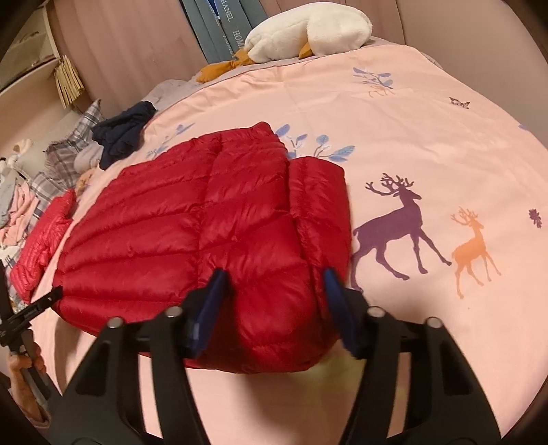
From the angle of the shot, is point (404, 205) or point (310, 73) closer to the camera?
point (404, 205)

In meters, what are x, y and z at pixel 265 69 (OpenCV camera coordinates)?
(-0.026, -0.446, 0.520)

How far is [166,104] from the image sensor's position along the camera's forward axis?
0.746m

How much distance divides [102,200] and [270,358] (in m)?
0.259

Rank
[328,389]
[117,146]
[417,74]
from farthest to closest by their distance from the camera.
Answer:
[117,146] → [417,74] → [328,389]

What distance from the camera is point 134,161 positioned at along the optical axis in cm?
55.5

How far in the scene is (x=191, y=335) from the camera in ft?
0.216

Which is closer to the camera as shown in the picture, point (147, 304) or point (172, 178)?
point (147, 304)

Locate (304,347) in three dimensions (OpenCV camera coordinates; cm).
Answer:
(1.5, 6.6, 9.2)

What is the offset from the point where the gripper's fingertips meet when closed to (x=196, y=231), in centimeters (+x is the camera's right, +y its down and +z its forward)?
(-5.6, -2.7, 1.3)

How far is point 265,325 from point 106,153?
91.3 cm

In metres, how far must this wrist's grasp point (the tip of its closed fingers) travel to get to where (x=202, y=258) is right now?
0.049

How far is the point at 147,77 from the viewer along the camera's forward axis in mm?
1037

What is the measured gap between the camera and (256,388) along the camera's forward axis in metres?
0.108

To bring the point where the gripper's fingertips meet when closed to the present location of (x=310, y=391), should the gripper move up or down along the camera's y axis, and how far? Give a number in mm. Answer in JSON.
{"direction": "down", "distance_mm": 73}

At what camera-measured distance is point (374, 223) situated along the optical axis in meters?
0.167

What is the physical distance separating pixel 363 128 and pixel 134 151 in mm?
754

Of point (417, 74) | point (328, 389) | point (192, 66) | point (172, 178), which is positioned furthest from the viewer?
point (192, 66)

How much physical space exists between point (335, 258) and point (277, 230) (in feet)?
0.127

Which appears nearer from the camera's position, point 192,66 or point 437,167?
point 437,167

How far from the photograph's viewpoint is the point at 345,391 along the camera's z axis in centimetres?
9.2

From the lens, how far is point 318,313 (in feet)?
0.326

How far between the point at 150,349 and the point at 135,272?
0.104 metres

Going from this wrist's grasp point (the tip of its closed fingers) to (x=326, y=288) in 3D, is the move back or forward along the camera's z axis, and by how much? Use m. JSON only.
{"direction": "back", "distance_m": 0.027}

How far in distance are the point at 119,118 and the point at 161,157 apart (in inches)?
25.48

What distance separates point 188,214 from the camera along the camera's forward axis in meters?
0.151

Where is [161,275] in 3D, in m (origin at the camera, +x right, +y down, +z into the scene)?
(-0.078, 0.040, 0.127)
